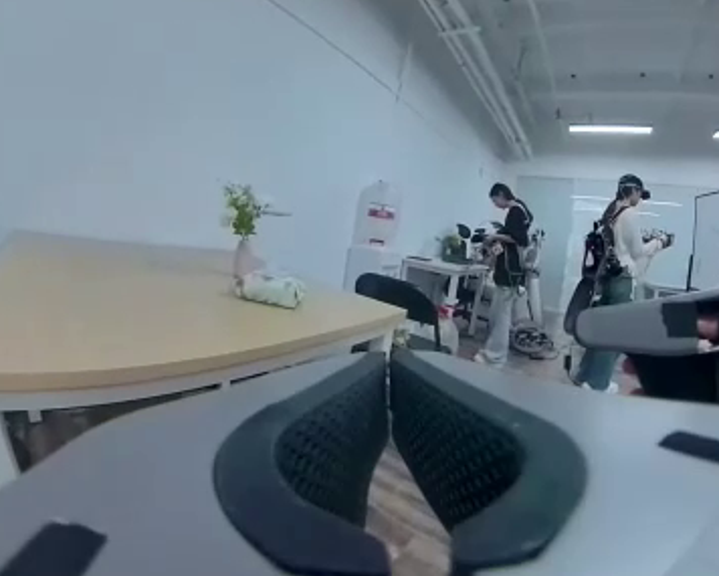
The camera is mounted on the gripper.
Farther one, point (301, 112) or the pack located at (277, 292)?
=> Farther: point (301, 112)
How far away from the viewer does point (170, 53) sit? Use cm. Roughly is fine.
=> Roughly 94 cm.
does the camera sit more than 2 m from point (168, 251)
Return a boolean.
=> False
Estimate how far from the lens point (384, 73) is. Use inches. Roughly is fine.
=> Depth: 78 in.
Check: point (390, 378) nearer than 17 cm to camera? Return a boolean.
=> True
